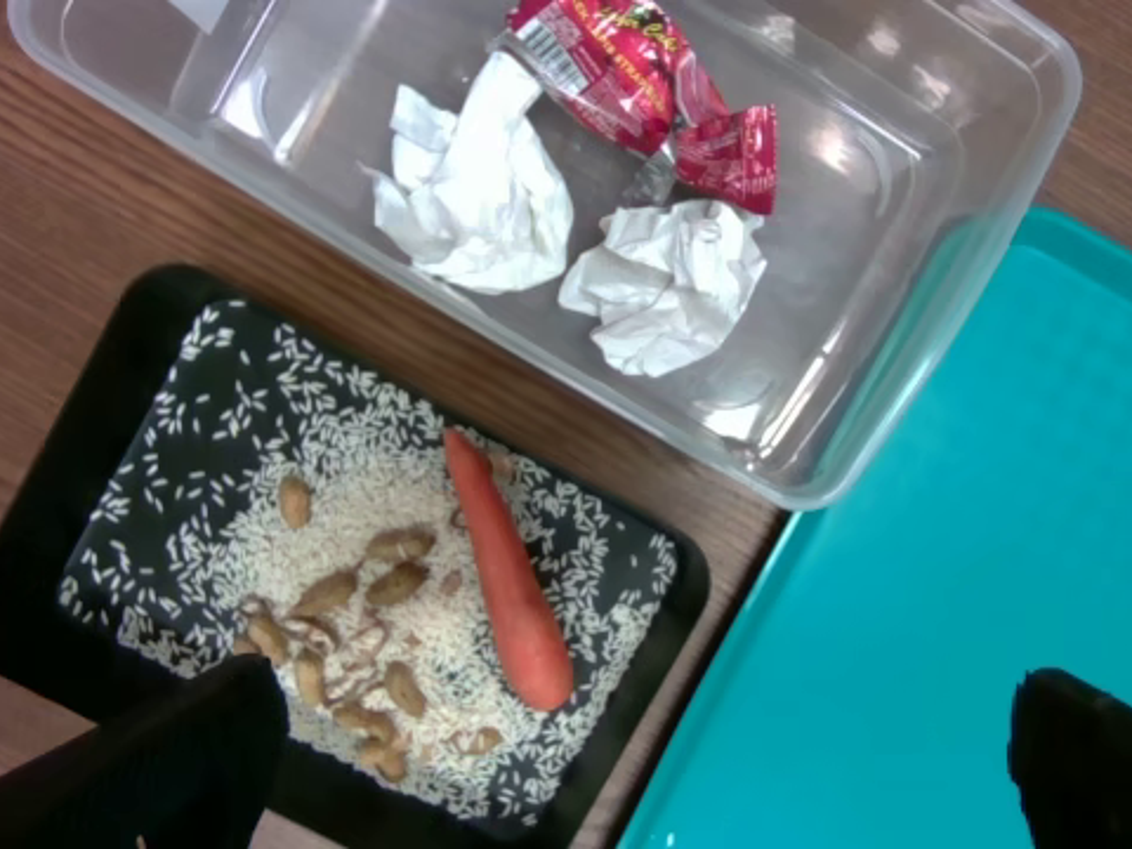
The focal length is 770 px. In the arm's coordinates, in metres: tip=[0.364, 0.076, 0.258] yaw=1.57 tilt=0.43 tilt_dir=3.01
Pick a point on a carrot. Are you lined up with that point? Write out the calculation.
Carrot: at (531, 640)
Where the gripper would land: (616, 483)
Error right in the image ≈ -0.036 m
Error up in the image ≈ -0.064 m
Image right, in the arm's axes = (cos(yaw), sin(yaw)) = (cos(1.57), sin(1.57)) = (0.001, 1.000)
Image up, in the arm's axes = (-sin(yaw), cos(yaw)) = (-1.000, 0.001)
Move = error right × image right + error up × image up = -0.036 × (0.001, 1.000) + (-0.064) × (-1.000, 0.001) = (0.064, -0.036) m
Target = tip + move = (0.364, 0.076) + (0.064, -0.036) = (0.428, 0.040) m
Length of the move = √(0.064² + (-0.036)²) = 0.073 m
Lined up (within 0.02 m)? 0.073 ≥ 0.02, so no
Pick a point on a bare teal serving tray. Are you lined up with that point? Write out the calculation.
Bare teal serving tray: at (1116, 520)
Where the gripper would land: (616, 483)
Error right in the image ≈ 0.241 m
Error up in the image ≈ -0.016 m
Image right, in the arm's axes = (cos(yaw), sin(yaw)) = (cos(1.57), sin(1.57)) = (0.001, 1.000)
Image up, in the arm's axes = (-sin(yaw), cos(yaw)) = (-1.000, 0.001)
Move = error right × image right + error up × image up = 0.241 × (0.001, 1.000) + (-0.016) × (-1.000, 0.001) = (0.016, 0.241) m
Target = tip + move = (0.364, 0.076) + (0.016, 0.241) = (0.380, 0.317) m
Length of the move = √(0.016² + 0.241²) = 0.242 m
Lined up (within 0.02 m)? 0.242 ≥ 0.02, so no
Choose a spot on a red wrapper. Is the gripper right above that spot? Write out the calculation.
Red wrapper: at (604, 48)
Where the gripper would land: (616, 483)
Error right in the image ≈ -0.007 m
Error up in the image ≈ 0.185 m
Image right, in the arm's axes = (cos(yaw), sin(yaw)) = (cos(1.57), sin(1.57)) = (0.001, 1.000)
Image up, in the arm's axes = (-sin(yaw), cos(yaw)) = (-1.000, 0.001)
Move = error right × image right + error up × image up = -0.007 × (0.001, 1.000) + 0.185 × (-1.000, 0.001) = (-0.185, -0.007) m
Target = tip + move = (0.364, 0.076) + (-0.185, -0.007) = (0.179, 0.069) m
Length of the move = √((-0.185)² + (-0.007)²) = 0.185 m
Lined up (within 0.02 m)? 0.185 ≥ 0.02, so no
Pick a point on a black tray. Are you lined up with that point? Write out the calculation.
Black tray: at (31, 645)
Where the gripper would land: (616, 483)
Error right in the image ≈ -0.264 m
Error up in the image ≈ -0.075 m
Image right, in the arm's axes = (cos(yaw), sin(yaw)) = (cos(1.57), sin(1.57)) = (0.001, 1.000)
Image up, in the arm's axes = (-sin(yaw), cos(yaw)) = (-1.000, 0.001)
Move = error right × image right + error up × image up = -0.264 × (0.001, 1.000) + (-0.075) × (-1.000, 0.001) = (0.075, -0.264) m
Target = tip + move = (0.364, 0.076) + (0.075, -0.264) = (0.439, -0.188) m
Length of the move = √(0.075² + (-0.264)²) = 0.274 m
Lined up (within 0.02 m)? 0.274 ≥ 0.02, so no
